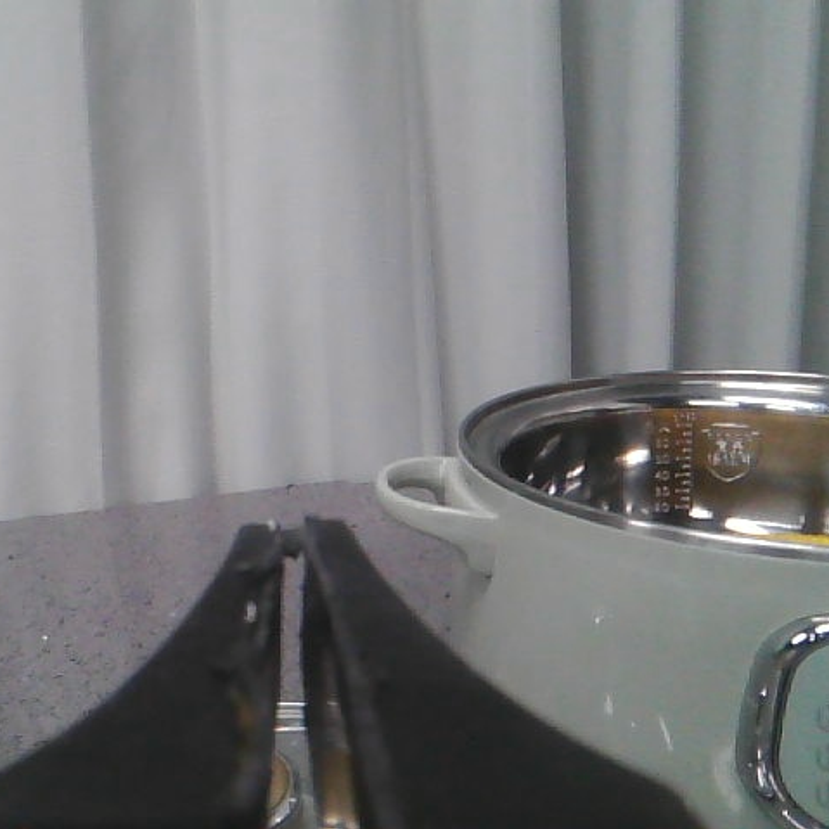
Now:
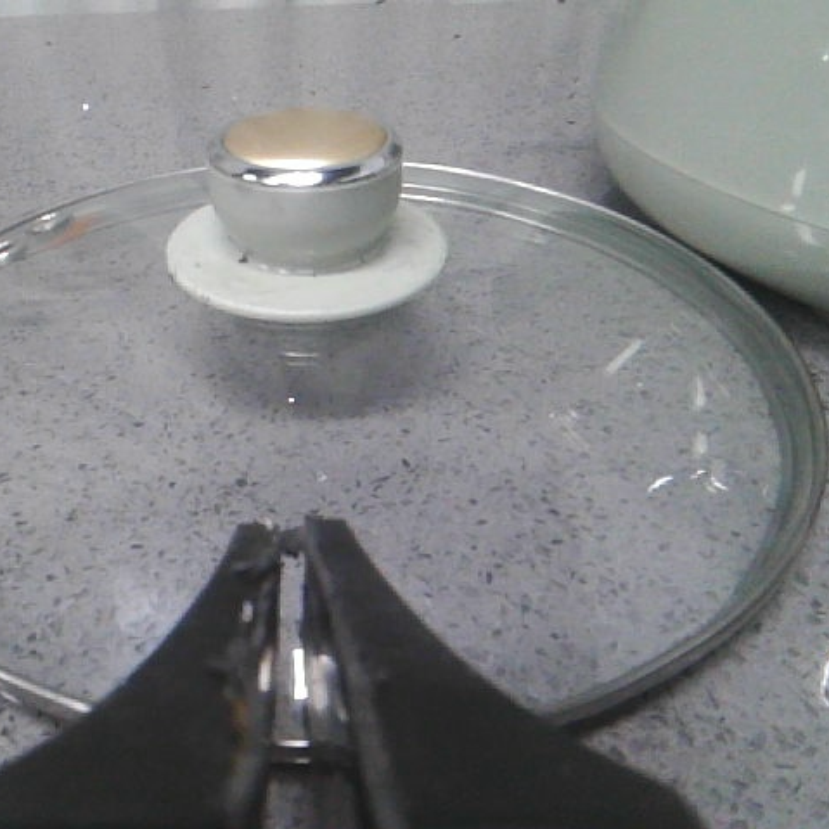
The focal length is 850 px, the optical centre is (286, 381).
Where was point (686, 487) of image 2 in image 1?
out of view
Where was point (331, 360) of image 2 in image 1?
out of view
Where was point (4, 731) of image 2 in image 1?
out of view
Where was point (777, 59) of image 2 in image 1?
[559, 682]
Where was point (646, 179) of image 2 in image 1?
hidden
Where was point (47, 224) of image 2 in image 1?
hidden
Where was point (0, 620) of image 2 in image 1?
out of view
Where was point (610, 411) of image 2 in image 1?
out of view
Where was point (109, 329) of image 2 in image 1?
out of view
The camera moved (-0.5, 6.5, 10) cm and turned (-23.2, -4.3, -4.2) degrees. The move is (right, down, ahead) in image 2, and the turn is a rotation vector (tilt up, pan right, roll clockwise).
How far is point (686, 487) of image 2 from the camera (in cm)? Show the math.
In image 1: out of view, so can't triangulate
Estimated depth ≈ 19.3 cm
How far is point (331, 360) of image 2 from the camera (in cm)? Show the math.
In image 1: out of view, so can't triangulate
Estimated depth ≈ 23.8 cm
